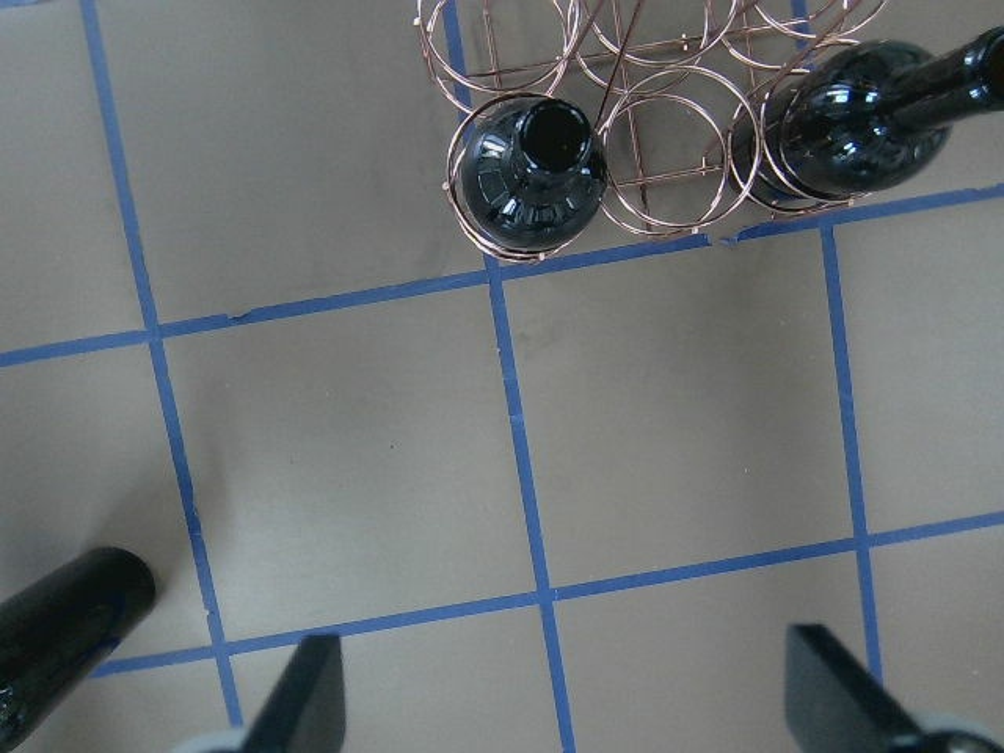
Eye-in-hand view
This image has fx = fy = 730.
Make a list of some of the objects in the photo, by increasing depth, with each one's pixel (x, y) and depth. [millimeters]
- dark glass bottle: [534, 171], 260 mm
- dark glass bottle: [871, 116], 334 mm
- dark glass bottle: [68, 622], 434 mm

